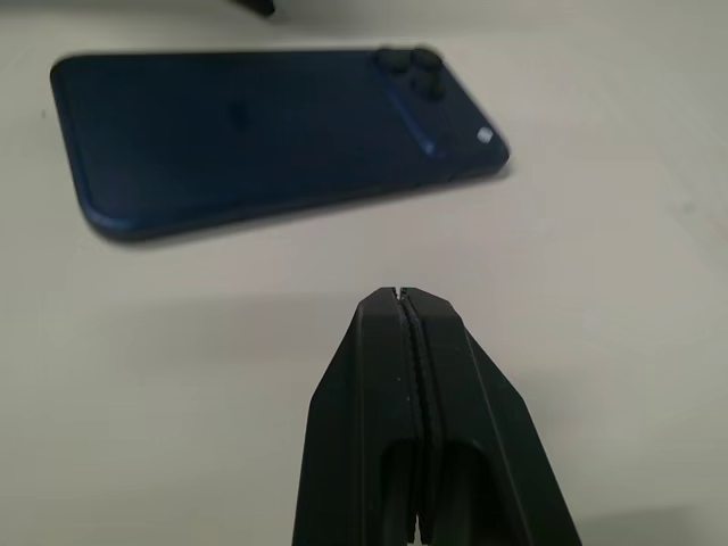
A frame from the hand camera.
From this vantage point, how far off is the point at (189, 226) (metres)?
Approx. 0.136 m.

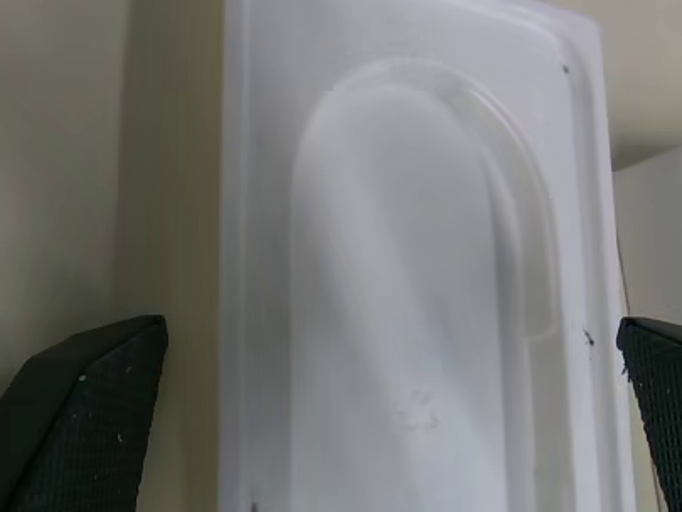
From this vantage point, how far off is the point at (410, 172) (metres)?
Approx. 0.125 m.

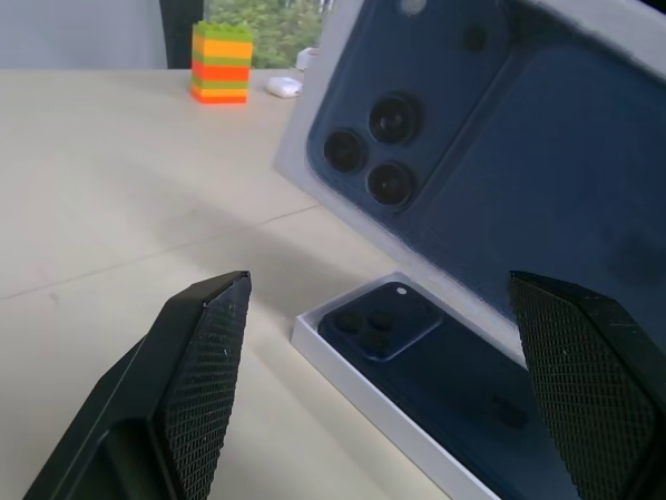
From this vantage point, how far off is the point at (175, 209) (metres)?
Approx. 0.308 m.

